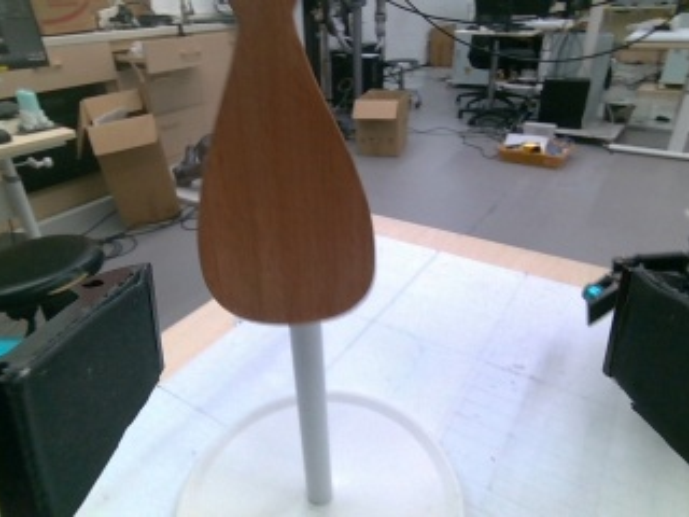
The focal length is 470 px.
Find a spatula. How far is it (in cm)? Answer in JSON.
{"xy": [283, 184], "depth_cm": 19.6}
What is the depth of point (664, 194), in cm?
241.7
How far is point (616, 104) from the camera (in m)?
3.505
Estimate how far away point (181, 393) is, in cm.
45.2
